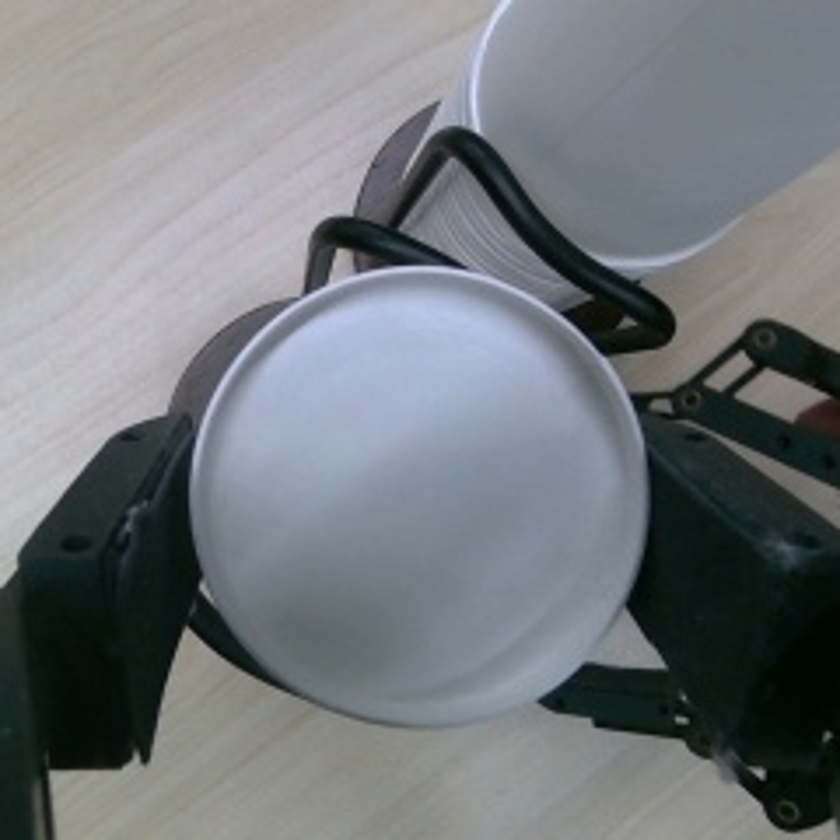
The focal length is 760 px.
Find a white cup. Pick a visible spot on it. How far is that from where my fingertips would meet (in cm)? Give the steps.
Where the fingertips would meet: at (397, 470), depth ≈ 11.4 cm
White cup: at (418, 491), depth ≈ 9.0 cm
Ahead = object depth − fingertip depth = 9.0 − 11.4 = -2.4 cm
Right of the fingertips ≈ 0.1 cm
Down from the fingertips ≈ 0.1 cm
Total distance = √(ahead² + right² + down²) = √((-2.4)² + 0.1² + 0.1²) = 2.4 cm
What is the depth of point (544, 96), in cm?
14.2
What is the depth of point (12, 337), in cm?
27.0
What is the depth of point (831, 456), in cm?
18.2
